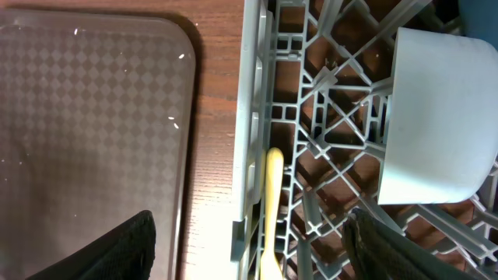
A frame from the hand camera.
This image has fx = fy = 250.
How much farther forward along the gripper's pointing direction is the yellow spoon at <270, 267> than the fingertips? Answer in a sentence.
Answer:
Counting only the direction the gripper points, the yellow spoon at <270, 267> is ahead of the jaw tips by 0.110 m.
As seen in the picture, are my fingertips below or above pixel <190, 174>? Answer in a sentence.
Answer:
The fingertips appear below pixel <190, 174> in the picture.
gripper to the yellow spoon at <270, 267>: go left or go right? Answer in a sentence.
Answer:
The side of the gripper that the yellow spoon at <270, 267> is on is the right.
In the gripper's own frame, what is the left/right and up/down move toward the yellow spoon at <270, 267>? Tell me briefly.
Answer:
Move 0.024 m to the right and 0.158 m down.
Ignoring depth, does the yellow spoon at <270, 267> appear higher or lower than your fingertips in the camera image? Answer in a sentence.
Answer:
The yellow spoon at <270, 267> is lower in the camera image.
